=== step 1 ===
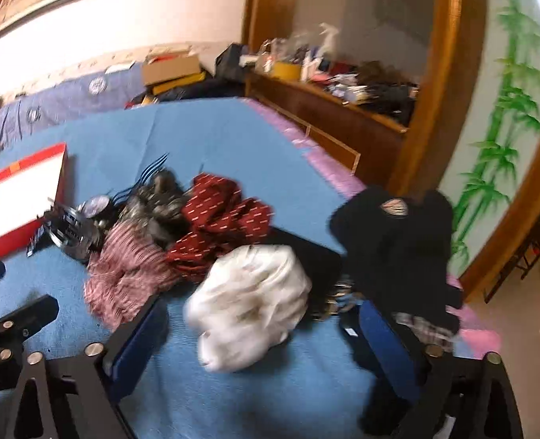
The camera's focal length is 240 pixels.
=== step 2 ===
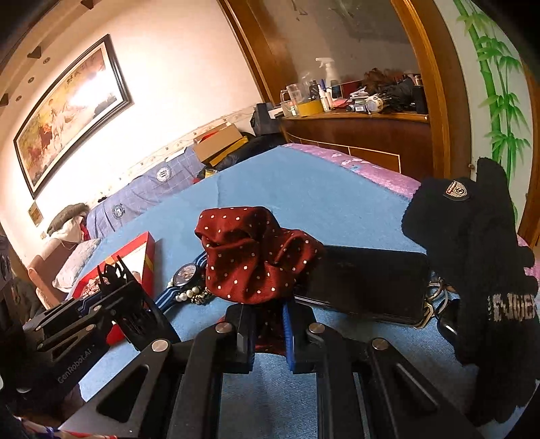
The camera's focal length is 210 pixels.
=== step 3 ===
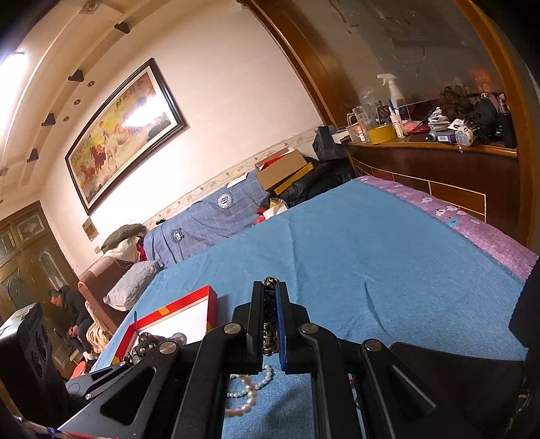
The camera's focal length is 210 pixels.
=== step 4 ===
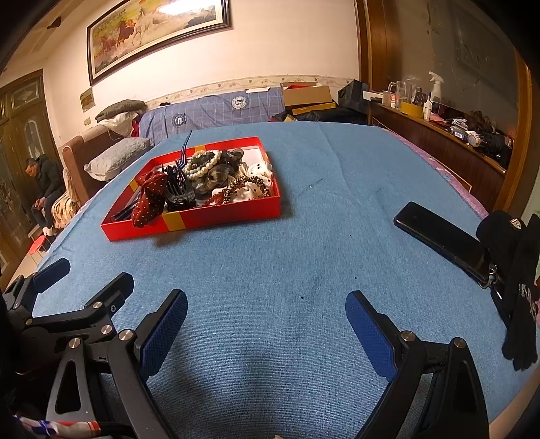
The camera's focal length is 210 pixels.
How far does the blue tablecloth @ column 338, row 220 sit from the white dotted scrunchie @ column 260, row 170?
approx 12.4 cm
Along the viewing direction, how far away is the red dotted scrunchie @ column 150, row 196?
Around 21.8 cm.
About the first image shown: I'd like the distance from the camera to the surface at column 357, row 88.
Approximately 42.5 cm.
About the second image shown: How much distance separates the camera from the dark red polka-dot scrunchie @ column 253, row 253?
9.9 cm, roughly.
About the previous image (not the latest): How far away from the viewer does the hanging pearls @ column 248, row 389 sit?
About 19.1 cm from the camera.
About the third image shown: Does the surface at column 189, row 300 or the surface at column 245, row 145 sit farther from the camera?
The surface at column 245, row 145 lies farther out.
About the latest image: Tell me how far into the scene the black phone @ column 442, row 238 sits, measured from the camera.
That's 19.4 cm.
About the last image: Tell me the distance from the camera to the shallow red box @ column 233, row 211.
The depth is 24.7 cm.
